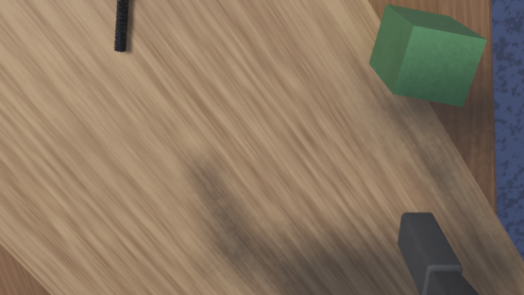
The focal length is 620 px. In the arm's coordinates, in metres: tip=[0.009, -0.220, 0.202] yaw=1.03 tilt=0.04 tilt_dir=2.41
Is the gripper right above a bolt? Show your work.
Bolt: at (123, 1)
Spot straight below the gripper: (206, 35)
Error right in the image ≈ -0.039 m
Error up in the image ≈ 0.018 m
Image right, in the arm's axes = (cos(yaw), sin(yaw)) = (cos(1.03), sin(1.03)) = (0.515, 0.857)
Image up, in the arm's axes = (-sin(yaw), cos(yaw)) = (-0.857, 0.515)
Move = error right × image right + error up × image up = -0.039 × (0.515, 0.857) + 0.018 × (-0.857, 0.515) = (-0.036, -0.024) m
Target = tip + move = (0.009, -0.220) + (-0.036, -0.024) = (-0.027, -0.244) m
Distance to move = √((-0.036)² + (-0.024)²) = 0.043 m
Lined up (within 0.02 m)? 0.043 ≥ 0.02, so no
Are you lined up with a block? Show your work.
Block: at (426, 55)
Spot straight below the gripper: (206, 35)
Error right in the image ≈ 0.093 m
Error up in the image ≈ 0.004 m
Image right, in the arm's axes = (cos(yaw), sin(yaw)) = (cos(1.03), sin(1.03)) = (0.515, 0.857)
Image up, in the arm's axes = (-sin(yaw), cos(yaw)) = (-0.857, 0.515)
Move = error right × image right + error up × image up = 0.093 × (0.515, 0.857) + 0.004 × (-0.857, 0.515) = (0.044, 0.082) m
Target = tip + move = (0.009, -0.220) + (0.044, 0.082) = (0.053, -0.138) m
Distance to move = √(0.044² + 0.082²) = 0.093 m
Lined up (within 0.02 m)? 0.093 ≥ 0.02, so no
